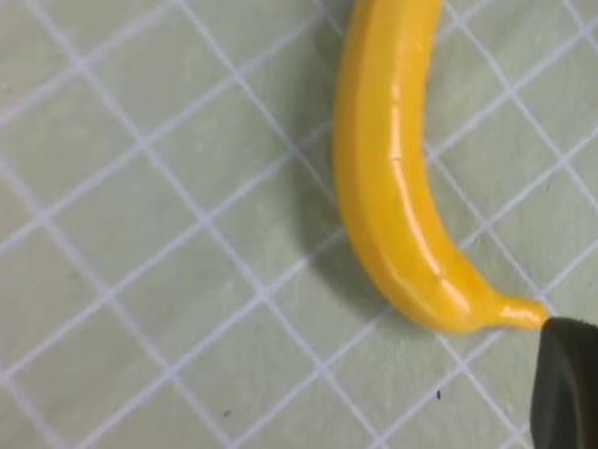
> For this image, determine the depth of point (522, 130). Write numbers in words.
Thirteen inches.
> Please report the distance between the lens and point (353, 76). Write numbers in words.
Twelve inches.
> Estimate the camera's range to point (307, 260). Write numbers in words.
Thirteen inches.
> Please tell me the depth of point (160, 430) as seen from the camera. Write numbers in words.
Twelve inches.
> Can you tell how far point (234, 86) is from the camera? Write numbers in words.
Thirteen inches.
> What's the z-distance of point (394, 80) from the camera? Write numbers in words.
Eleven inches.
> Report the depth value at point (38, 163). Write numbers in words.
Twelve inches.
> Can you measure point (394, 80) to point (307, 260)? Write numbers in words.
Three inches.
